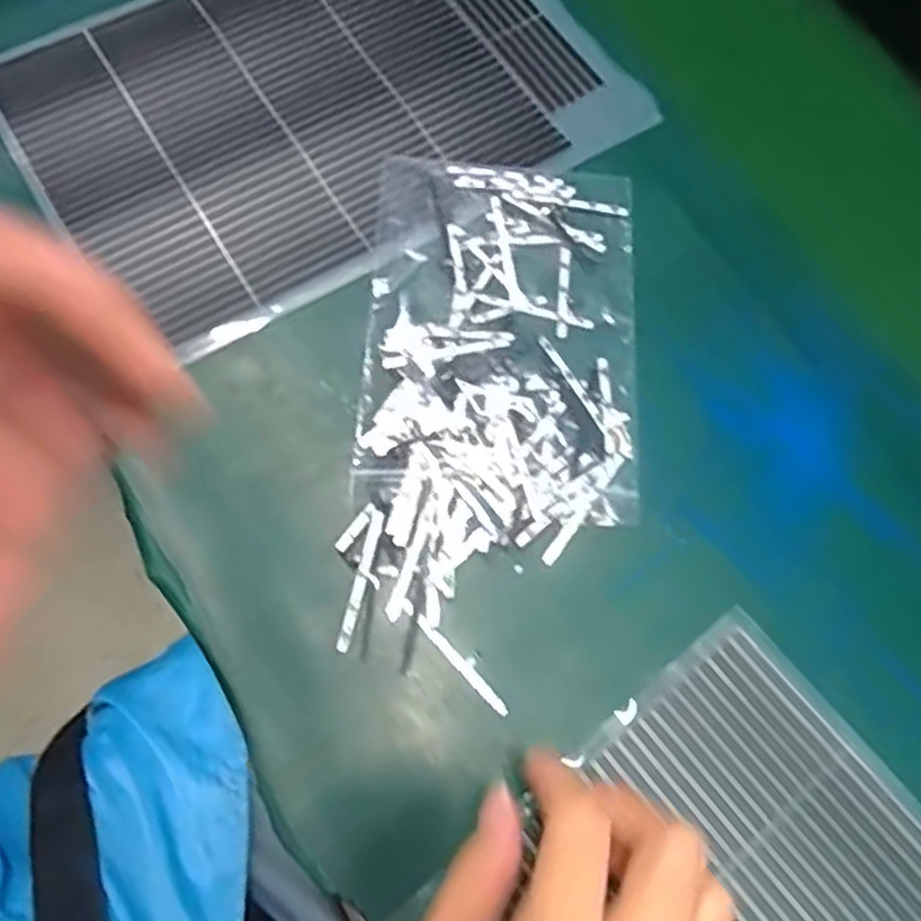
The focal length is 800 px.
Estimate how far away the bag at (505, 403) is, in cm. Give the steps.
Edge pixels: (480, 166), (437, 630)
Real span ≈ 22.0 cm
Span in pixels = √((480 - 437)² + (630 - 166)²) = 466 px
Depth = focal length · real span / span in pixels = 800 · 22.0 / 466 = 37.8 cm
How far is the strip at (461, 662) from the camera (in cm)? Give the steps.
Edge pixels: (419, 616), (509, 714)
Real span ≈ 5.5 cm
Span in pixels = √((509 - 419)² + (714 - 616)²) = 133 px
Depth = focal length · real span / span in pixels = 800 · 5.5 / 133 = 33.1 cm
